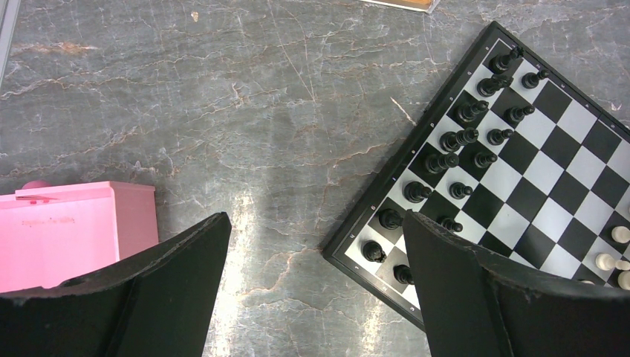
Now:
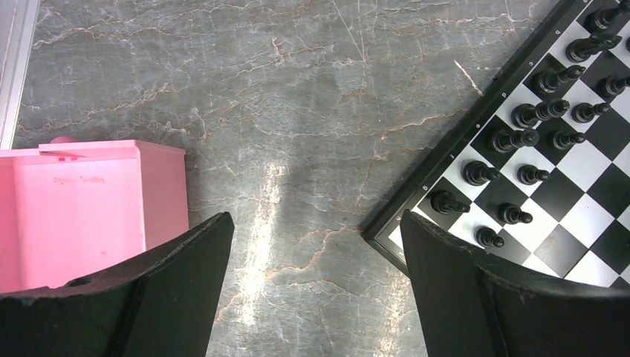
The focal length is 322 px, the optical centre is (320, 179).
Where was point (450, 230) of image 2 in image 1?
[397, 243]
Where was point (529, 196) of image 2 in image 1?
[460, 209]
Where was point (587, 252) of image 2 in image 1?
[511, 253]
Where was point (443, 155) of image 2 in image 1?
[387, 178]
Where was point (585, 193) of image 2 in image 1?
[504, 203]
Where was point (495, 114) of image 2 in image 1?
[427, 141]
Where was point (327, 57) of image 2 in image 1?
[281, 98]
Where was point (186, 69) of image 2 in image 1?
[153, 113]
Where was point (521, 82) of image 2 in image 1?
[445, 114]
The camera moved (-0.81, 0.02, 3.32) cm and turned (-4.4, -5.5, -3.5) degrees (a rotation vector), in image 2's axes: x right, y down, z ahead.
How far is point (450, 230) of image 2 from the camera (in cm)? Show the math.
Match in image 1: (397, 243)
Lens distortion: small
Corrected for the turn = (397, 243) rotated by (4.4, 5.5, 3.5) degrees = (426, 225)
Disparity in x = 426 − 450 = -24 px
Pixels from centre = 426 − 320 = 106 px
Depth = (focal length × move right − pixels from centre × move ahead) / disparity = (322 × (-0.81) − 106 × 3.32) / (-24) = (-260.82 − 351.92) / (-24) = -612.74 / (-24) = 25.5 cm
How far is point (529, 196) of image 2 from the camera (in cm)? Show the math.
Match in image 1: (460, 209)
Lens distortion: small
Corrected for the turn = (460, 209) rotated by (4.4, 5.5, 3.5) degrees = (496, 195)
Disparity in x = 496 − 529 = -33 px
Pixels from centre = 496 − 320 = 176 px
Depth = (focal length × move right − pixels from centre × move ahead) / disparity = (322 × (-0.81) − 176 × 3.32) / (-33) = (-260.82 − 584.32) / (-33) = -845.14 / (-33) = 25.6 cm
